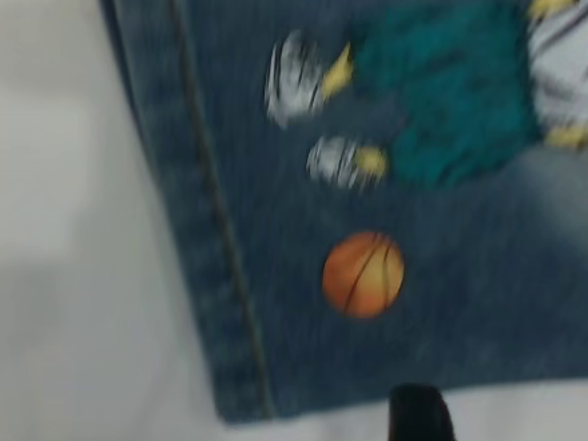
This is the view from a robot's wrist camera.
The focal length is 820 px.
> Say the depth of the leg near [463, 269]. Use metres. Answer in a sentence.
The leg near [463, 269] is at a depth of 0.265 metres.
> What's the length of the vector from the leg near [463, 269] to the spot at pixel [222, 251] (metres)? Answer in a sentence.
Measured point to point, the leg near [463, 269] and the spot at pixel [222, 251] are 0.079 metres apart.
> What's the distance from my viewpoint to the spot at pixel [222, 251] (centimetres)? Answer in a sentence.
The spot at pixel [222, 251] has a depth from the camera of 24.7 centimetres.
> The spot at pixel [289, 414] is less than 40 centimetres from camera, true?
Yes
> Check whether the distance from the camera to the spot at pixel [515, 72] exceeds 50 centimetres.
No
